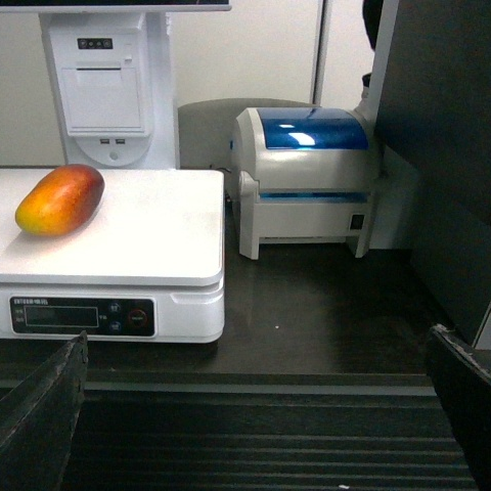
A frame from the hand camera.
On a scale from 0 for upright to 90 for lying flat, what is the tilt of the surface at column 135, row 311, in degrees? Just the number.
15
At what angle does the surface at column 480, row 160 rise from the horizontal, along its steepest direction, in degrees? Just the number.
89
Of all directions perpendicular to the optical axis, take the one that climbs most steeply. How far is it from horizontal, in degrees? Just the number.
61
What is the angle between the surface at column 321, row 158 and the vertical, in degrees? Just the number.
25
